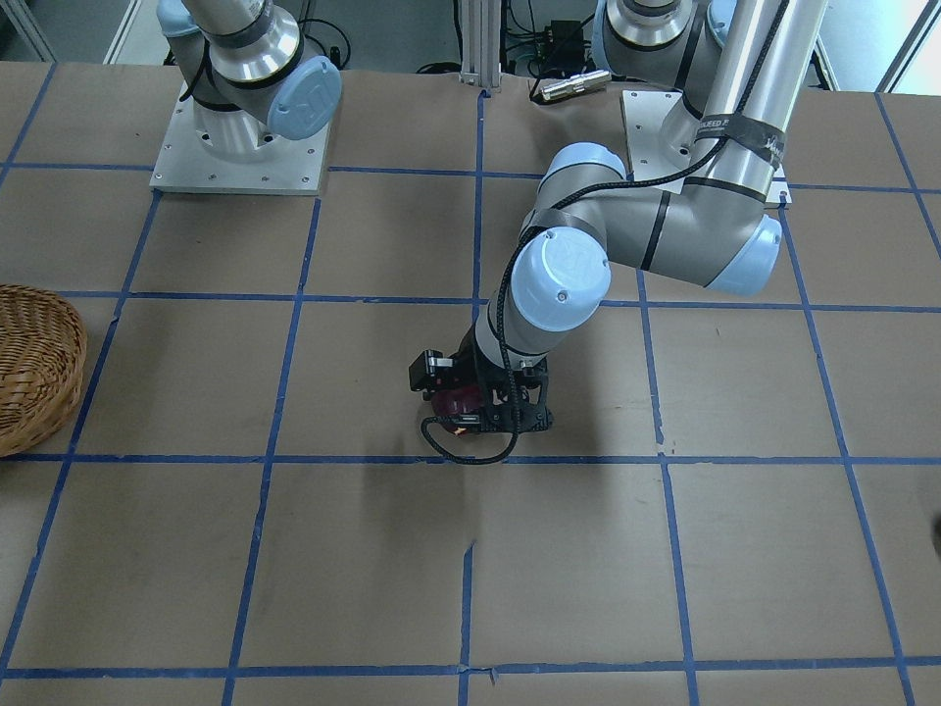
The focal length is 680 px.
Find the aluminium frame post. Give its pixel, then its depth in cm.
(479, 20), 108.9 cm
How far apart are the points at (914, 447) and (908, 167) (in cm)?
52.8
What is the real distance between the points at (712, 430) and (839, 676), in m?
0.308
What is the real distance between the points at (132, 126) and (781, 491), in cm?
113.1
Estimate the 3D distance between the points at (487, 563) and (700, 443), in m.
0.309
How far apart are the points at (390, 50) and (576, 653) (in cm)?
210.7
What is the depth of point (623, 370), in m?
0.932
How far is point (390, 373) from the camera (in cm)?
91.0
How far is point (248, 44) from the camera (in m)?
0.798
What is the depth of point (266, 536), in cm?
79.6
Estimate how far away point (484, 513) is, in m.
0.820
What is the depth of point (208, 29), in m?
0.778
